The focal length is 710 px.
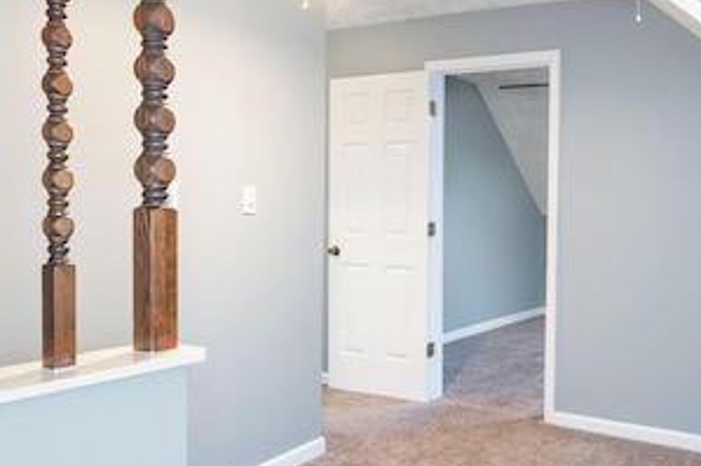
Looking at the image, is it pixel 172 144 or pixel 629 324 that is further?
pixel 629 324

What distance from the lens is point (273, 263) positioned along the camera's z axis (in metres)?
3.41

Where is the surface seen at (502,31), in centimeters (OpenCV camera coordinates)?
(91, -119, 411)

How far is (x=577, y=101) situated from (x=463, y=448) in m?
1.98

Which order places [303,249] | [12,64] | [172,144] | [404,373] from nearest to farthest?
[12,64] < [172,144] < [303,249] < [404,373]

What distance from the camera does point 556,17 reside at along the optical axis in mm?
3906

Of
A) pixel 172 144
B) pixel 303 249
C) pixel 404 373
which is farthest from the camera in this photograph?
pixel 404 373

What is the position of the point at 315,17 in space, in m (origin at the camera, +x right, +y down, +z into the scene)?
(-0.14, -1.04, 3.54)

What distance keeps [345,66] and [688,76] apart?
227 centimetres

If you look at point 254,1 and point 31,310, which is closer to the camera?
point 31,310

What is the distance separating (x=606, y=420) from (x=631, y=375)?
0.98 ft

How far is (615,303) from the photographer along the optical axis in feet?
12.1

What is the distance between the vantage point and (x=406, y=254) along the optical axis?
14.9 ft

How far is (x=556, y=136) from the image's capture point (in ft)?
12.7

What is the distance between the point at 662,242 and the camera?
11.6ft

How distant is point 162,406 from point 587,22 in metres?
3.13

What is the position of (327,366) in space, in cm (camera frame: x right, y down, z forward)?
(-12, 90, 496)

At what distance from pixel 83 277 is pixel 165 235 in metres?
1.17

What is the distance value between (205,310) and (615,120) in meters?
2.29

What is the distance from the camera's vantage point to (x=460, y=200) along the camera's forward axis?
633 cm

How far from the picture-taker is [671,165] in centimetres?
350

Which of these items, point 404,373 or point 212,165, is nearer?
point 212,165

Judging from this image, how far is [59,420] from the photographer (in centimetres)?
151
